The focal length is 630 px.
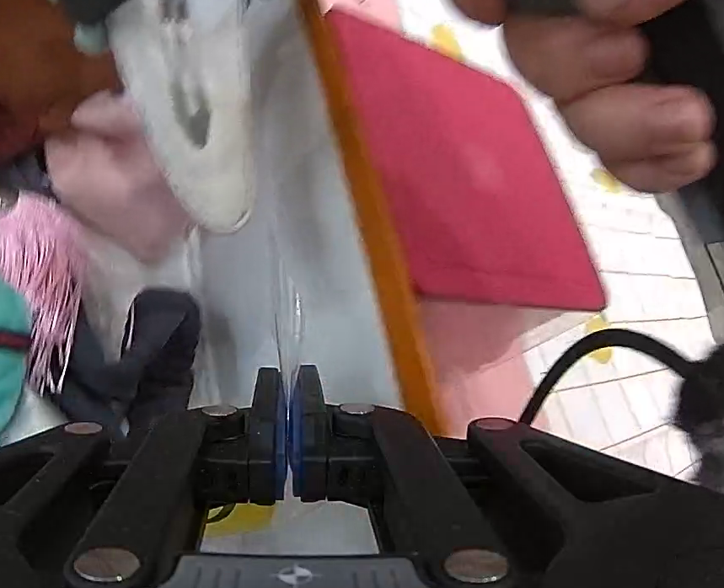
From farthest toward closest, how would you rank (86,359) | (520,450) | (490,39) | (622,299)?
(490,39)
(622,299)
(86,359)
(520,450)

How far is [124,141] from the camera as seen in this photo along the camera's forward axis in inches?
8.60

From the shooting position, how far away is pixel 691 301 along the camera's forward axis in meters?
0.569

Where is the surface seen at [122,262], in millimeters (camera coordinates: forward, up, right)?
(221, 11, -88)

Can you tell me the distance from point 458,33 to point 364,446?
1.545ft

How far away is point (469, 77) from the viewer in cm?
20.5

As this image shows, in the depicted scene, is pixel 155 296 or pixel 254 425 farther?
pixel 155 296

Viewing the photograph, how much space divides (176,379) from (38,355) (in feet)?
0.164

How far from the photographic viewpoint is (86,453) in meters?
0.081

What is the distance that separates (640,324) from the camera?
1.543 feet

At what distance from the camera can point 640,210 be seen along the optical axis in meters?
0.579

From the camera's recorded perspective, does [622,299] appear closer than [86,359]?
No

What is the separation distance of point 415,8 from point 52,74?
0.347 m

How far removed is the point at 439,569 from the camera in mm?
61

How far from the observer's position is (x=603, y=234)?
0.494m

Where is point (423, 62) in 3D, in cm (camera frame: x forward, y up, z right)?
(18.9, 7.2, 2.0)

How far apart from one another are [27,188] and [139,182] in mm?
42

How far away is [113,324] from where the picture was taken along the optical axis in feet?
0.688

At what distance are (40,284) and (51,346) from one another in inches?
0.85

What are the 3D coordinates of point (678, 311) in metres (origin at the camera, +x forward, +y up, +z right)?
(0.536, -0.022, 0.296)

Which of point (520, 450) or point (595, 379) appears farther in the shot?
point (595, 379)

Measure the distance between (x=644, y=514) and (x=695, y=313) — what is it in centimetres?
58.0

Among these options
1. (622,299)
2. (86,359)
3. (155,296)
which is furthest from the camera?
(622,299)
